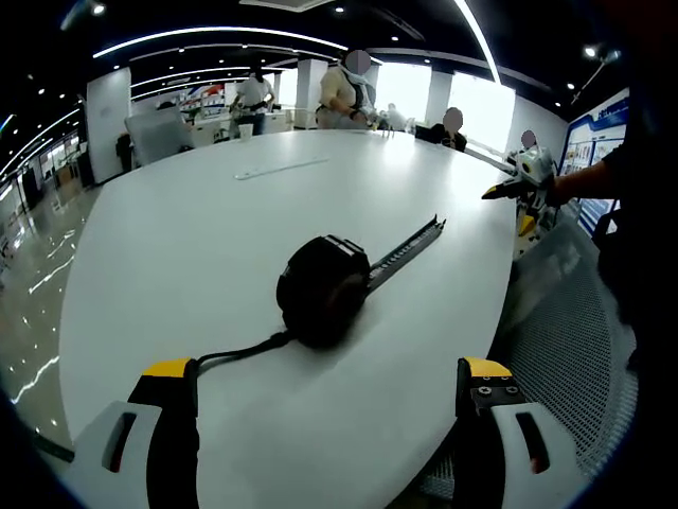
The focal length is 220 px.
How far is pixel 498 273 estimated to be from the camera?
1.034ft

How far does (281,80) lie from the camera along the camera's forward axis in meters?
4.826

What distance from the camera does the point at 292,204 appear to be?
16.31 inches

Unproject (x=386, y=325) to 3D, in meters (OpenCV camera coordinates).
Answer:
(0.054, 0.070, 0.226)

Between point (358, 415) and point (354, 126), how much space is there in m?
1.697

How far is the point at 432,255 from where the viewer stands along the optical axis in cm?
33.3

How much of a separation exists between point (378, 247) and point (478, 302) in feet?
0.557

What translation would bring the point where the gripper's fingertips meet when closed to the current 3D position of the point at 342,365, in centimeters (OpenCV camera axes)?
(0.3, 3.7, 7.0)

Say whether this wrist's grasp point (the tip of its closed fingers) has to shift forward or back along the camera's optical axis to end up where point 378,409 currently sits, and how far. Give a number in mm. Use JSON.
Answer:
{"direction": "forward", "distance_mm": 39}

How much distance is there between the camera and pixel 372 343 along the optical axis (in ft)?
0.679

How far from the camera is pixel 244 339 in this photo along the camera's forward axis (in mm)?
193

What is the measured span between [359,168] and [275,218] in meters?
0.394

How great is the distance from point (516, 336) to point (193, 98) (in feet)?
21.618

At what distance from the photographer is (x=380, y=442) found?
0.431ft

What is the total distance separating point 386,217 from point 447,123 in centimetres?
214.5

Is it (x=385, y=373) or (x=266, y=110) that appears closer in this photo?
(x=385, y=373)

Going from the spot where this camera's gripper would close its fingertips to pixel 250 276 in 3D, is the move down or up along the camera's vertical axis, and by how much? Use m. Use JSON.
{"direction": "up", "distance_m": 0.037}

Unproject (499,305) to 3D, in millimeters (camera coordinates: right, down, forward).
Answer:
(240, 69, 258)

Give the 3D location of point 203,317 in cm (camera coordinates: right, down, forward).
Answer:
(-14.0, 6.3, 20.4)

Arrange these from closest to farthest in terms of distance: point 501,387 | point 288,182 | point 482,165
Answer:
point 501,387 → point 288,182 → point 482,165

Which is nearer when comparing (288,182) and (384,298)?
(384,298)

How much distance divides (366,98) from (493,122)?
13.321 feet

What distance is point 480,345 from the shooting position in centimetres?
21.0

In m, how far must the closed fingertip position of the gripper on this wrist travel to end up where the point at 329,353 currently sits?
0.084

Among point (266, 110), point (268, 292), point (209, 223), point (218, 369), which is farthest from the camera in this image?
point (266, 110)

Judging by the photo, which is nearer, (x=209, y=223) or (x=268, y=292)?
(x=268, y=292)

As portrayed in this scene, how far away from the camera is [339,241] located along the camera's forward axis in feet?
0.595
